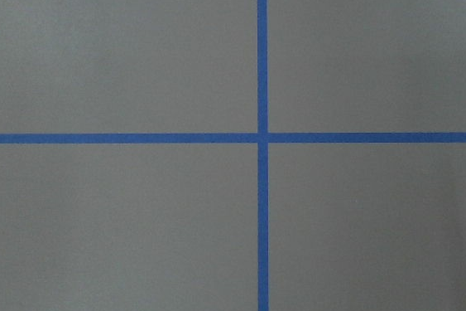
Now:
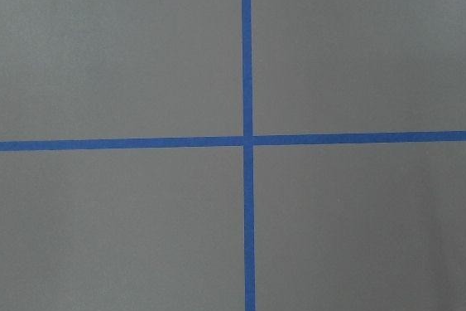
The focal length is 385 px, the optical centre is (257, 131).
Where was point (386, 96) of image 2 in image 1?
[407, 94]
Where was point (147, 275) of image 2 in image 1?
[157, 276]
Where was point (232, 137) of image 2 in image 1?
[246, 133]
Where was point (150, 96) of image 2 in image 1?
[161, 90]
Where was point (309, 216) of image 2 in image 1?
[325, 217]
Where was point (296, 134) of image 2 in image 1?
[313, 132]
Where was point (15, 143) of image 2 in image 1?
[20, 137]
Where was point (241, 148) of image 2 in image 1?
[255, 145]
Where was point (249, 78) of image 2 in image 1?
[264, 72]
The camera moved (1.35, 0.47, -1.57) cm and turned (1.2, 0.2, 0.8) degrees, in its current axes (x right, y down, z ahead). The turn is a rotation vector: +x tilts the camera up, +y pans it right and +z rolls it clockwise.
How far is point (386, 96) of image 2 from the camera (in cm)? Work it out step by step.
Match in image 1: (407, 94)
Lens distortion: small
Corrected for the turn = (407, 94) rotated by (-1.2, -0.2, -0.8) degrees = (405, 100)
Shift in x = 405 - 386 = 19 px
Pixels from centre = 405 - 257 = 148 px
Depth = (focal length · move right - pixels from centre · move ahead) / shift = (385 · 1.35 - 148 · (-1.57)) / 19 = (519.75 - (-232.36)) / 19 = 752.11 / 19 = 39.6 cm
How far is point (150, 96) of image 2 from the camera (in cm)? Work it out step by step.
Match in image 1: (161, 90)
Lens distortion: small
Corrected for the turn = (161, 90) rotated by (-1.2, -0.2, -0.8) degrees = (159, 99)
Shift in x = 159 - 150 = 9 px, too small to triangulate
Depth ≈ 40.7 cm
